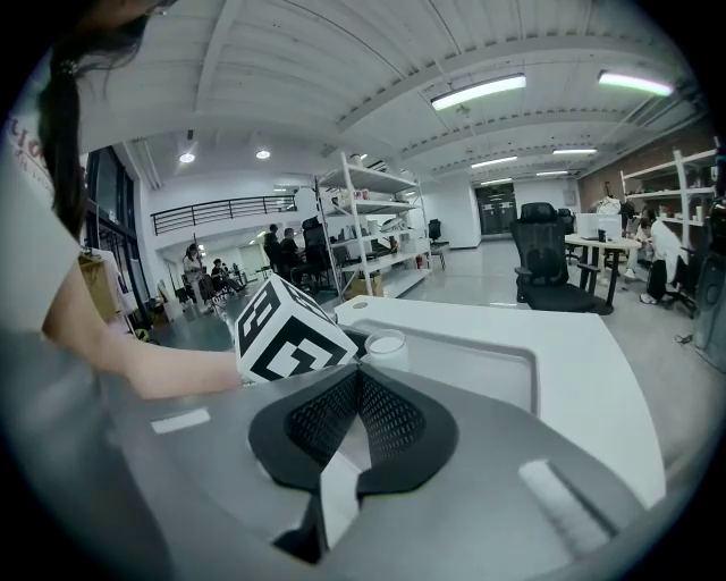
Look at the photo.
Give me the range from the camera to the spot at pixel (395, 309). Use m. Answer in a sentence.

The camera is 0.5 m from the spot at pixel (395, 309).

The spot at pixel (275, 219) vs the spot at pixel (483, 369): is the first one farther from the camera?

Yes

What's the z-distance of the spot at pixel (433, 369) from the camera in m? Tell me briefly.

Depth: 0.2 m.

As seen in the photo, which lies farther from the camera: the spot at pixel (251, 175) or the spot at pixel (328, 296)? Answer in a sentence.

That's the spot at pixel (251, 175).

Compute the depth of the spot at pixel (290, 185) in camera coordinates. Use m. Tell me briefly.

Approximately 6.6 m.

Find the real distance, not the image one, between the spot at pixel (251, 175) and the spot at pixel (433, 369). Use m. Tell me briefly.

Around 8.3 m, point to point.

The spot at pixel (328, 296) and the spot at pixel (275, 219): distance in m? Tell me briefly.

Just about 6.0 m.

